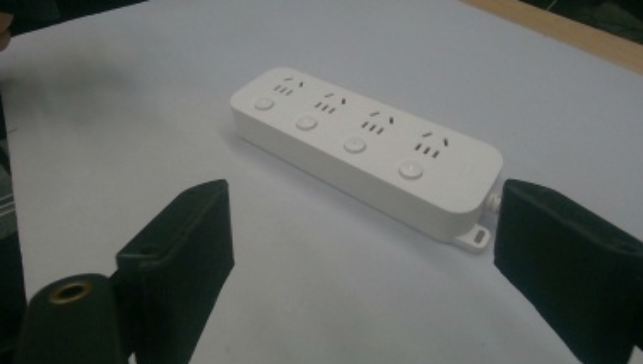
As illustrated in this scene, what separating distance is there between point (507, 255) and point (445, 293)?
5.21 inches

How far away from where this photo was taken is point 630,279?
64mm

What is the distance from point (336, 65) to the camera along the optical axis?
37.8 cm

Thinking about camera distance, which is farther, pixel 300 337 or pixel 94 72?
pixel 94 72

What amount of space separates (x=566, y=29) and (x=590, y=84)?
123mm

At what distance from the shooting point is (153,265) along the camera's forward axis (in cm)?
6.2

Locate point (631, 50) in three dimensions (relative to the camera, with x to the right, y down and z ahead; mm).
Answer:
(325, -138, 383)

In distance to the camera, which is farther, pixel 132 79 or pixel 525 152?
pixel 132 79

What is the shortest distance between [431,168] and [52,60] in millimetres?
433

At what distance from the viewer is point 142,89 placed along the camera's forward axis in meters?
0.367

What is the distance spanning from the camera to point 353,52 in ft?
1.298

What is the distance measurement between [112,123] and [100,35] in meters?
0.194

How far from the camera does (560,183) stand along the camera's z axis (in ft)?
0.867

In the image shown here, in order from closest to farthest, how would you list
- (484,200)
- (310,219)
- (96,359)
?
(96,359), (484,200), (310,219)

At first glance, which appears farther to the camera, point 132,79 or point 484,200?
point 132,79

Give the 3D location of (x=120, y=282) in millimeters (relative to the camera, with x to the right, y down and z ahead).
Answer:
(-35, 17, 64)

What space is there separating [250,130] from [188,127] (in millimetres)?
69

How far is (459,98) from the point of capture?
33.2cm

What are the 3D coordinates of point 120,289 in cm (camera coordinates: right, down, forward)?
(-3.5, 1.9, 6.4)

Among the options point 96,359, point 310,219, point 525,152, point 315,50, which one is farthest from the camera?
point 315,50

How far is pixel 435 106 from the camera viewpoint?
1.071 ft

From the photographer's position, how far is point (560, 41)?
1.319ft

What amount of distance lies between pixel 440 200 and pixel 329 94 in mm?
126
